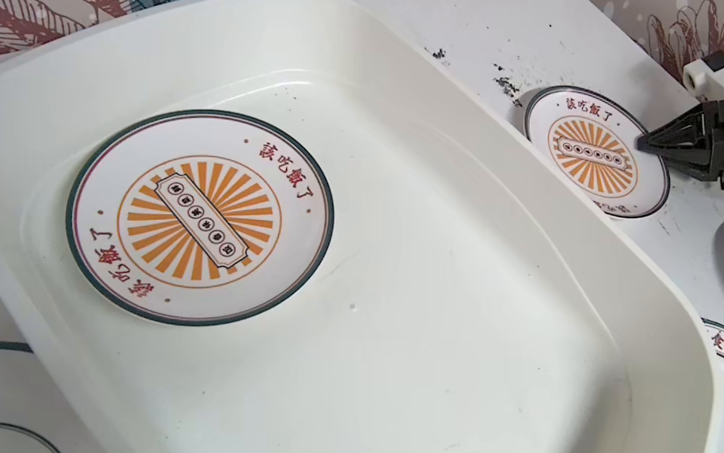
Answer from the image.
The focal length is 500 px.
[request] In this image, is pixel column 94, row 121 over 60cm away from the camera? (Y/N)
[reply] N.
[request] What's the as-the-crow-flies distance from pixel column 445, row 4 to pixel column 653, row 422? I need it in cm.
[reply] 51.0
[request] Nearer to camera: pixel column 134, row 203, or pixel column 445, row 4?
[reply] pixel column 134, row 203
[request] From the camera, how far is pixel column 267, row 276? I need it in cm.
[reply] 37.9
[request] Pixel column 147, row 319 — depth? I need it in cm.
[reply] 35.3
